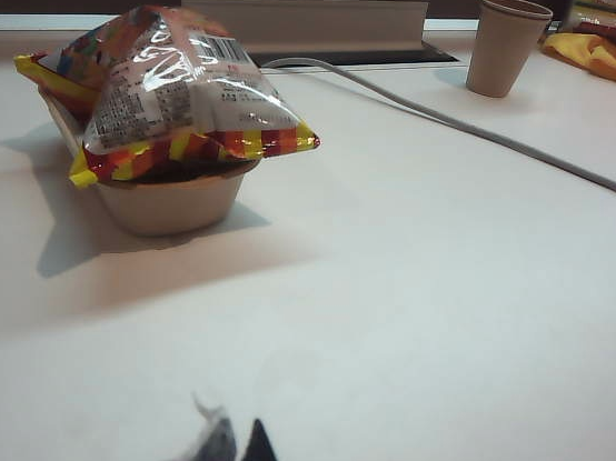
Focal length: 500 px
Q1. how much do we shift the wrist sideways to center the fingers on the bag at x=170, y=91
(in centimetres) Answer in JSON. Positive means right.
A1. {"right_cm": -5.6}

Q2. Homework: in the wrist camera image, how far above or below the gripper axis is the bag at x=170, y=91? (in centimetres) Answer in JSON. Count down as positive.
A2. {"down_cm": -1.5}

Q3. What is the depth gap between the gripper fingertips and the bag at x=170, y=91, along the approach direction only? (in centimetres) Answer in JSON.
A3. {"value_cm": 21.0}

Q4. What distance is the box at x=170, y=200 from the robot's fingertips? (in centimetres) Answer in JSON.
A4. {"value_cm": 21.8}

